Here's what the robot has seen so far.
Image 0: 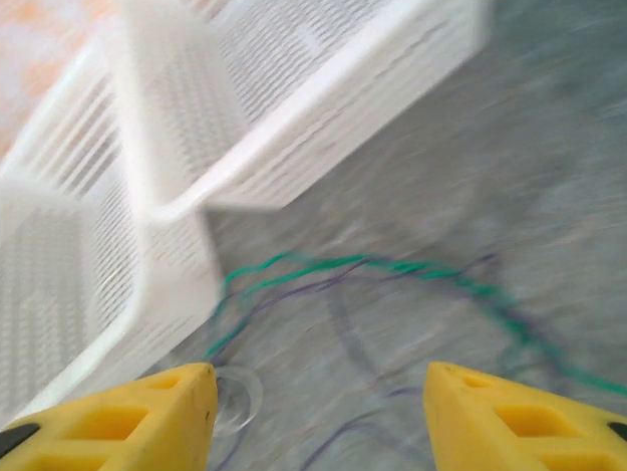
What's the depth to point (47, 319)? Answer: 41.1 cm
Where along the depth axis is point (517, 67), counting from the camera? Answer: 23.7 cm
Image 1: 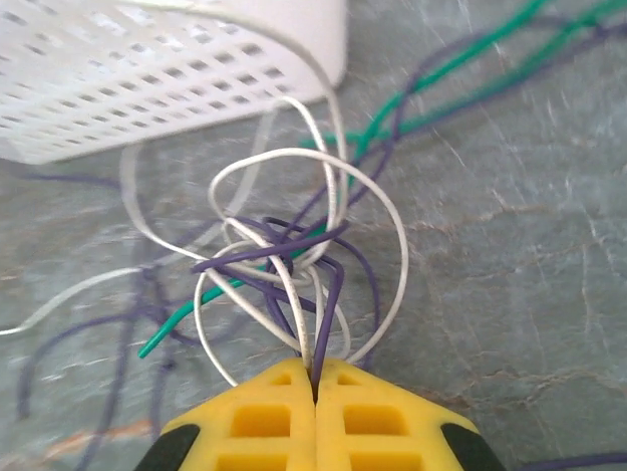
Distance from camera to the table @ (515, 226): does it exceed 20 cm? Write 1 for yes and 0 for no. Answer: 0
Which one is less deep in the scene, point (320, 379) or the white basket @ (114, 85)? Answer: point (320, 379)
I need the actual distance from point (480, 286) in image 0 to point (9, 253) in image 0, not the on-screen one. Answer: 48.2 cm
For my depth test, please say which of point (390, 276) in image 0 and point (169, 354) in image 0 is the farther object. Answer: point (169, 354) in image 0
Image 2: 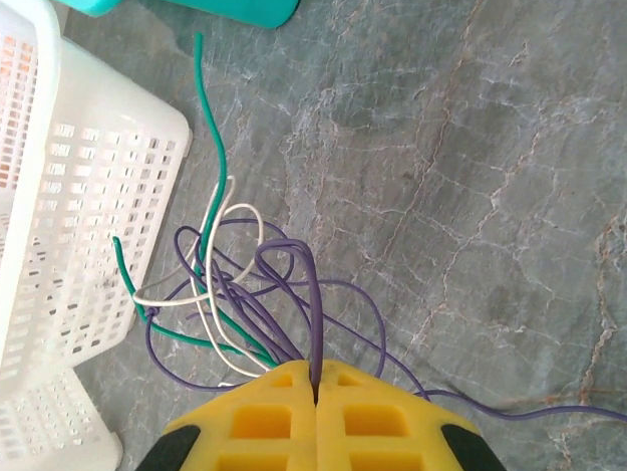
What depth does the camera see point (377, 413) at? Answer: 7.2 cm
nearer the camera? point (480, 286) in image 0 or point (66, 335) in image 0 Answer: point (480, 286) in image 0
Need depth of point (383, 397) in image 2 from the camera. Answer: 7.3 cm
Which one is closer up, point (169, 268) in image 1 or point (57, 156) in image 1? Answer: point (169, 268) in image 1
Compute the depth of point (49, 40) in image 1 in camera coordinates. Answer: 11.0 cm
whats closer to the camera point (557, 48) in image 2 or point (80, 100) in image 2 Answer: point (557, 48) in image 2
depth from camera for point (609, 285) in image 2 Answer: 13.0 cm
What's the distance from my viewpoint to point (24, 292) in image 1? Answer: 19.8 cm
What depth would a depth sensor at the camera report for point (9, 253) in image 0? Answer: 43.5 cm
